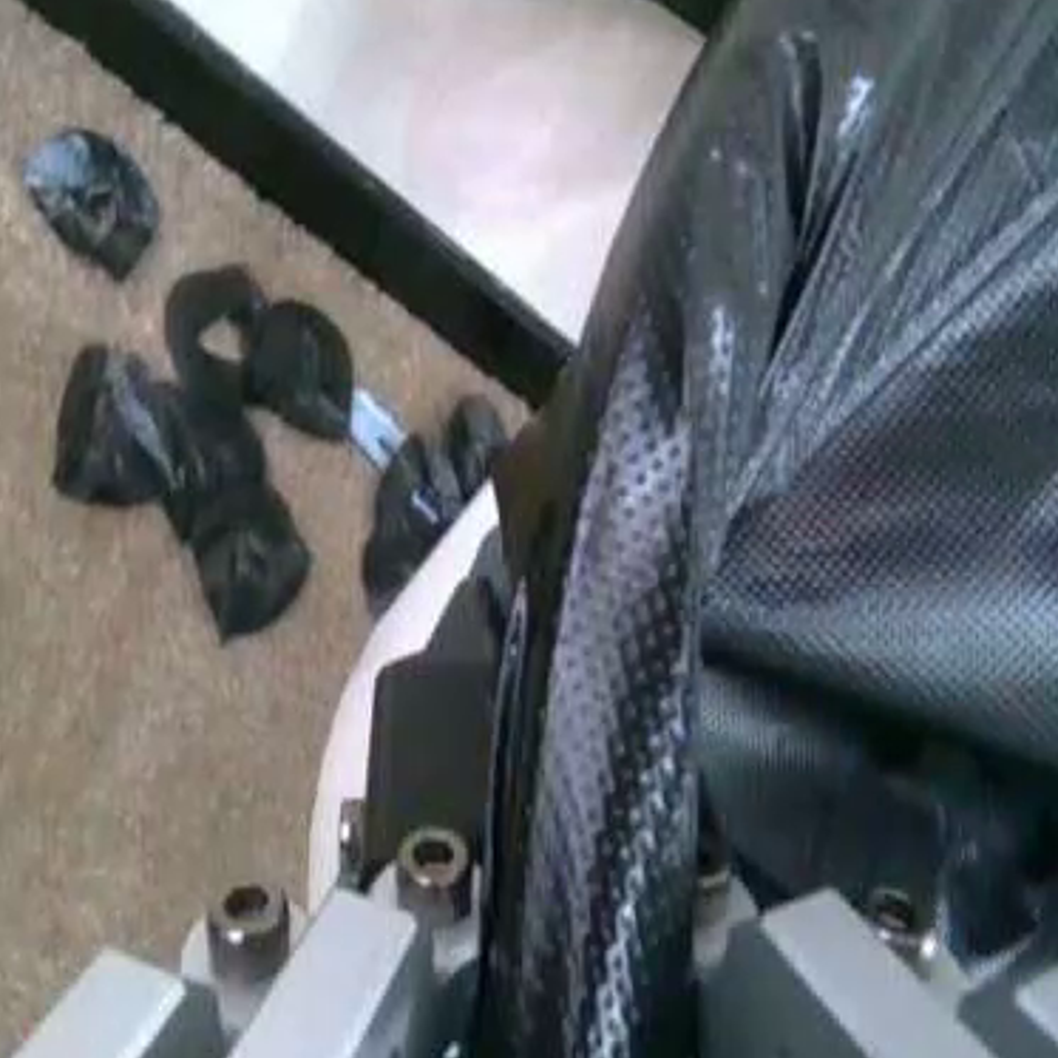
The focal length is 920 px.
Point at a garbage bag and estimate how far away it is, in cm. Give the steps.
Position in the image: (95, 194)
Opposite edges: (58, 236), (132, 162)
Size in the image = √((132 − 58)² + (236 − 162)²) = 105 px
Physical size ≈ 5.2 cm
Distance = focal length × physical size / size in the image = 920 × 5.2 / 105 = 45.6 cm
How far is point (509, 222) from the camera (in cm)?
51.4
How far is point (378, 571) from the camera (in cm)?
52.2
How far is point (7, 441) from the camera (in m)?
0.424
